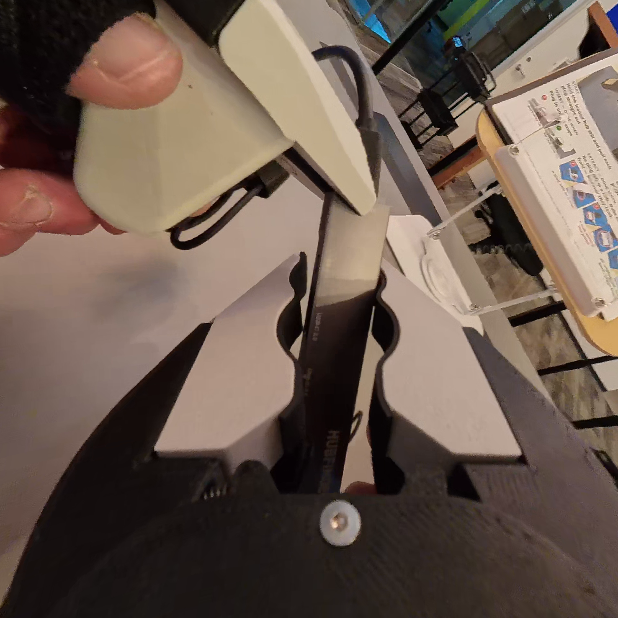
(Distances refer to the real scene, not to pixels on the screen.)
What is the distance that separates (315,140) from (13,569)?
0.662 feet

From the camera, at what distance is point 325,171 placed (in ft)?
0.277

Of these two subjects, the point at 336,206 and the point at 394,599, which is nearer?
the point at 394,599

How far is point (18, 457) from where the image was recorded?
0.165 metres

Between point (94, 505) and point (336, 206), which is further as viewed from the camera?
point (336, 206)

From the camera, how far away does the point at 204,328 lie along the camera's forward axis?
0.095 metres

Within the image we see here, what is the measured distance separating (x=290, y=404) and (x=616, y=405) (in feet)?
18.408

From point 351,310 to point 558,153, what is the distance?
42.2 centimetres

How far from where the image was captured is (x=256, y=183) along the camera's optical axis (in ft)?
0.651

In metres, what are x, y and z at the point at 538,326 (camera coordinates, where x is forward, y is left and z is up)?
(3.268, -2.360, -0.173)

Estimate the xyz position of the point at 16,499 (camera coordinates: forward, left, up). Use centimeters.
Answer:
(16.0, 12.3, -8.0)

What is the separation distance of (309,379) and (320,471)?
3.2 cm

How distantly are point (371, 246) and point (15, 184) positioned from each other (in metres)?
0.099

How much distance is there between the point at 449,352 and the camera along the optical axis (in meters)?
0.083

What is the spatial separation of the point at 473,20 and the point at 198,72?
6201 mm

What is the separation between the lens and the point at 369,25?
3.179 meters

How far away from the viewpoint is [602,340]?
350 mm

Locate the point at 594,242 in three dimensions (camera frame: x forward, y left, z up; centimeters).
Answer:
(35.2, -32.5, 7.6)

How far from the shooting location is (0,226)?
0.336ft

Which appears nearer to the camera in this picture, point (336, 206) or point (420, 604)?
point (420, 604)

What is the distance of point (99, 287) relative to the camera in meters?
0.209
